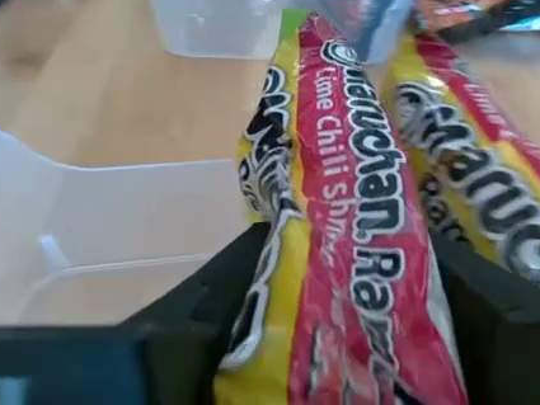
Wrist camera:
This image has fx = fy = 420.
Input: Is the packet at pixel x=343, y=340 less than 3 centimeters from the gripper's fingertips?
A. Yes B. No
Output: B
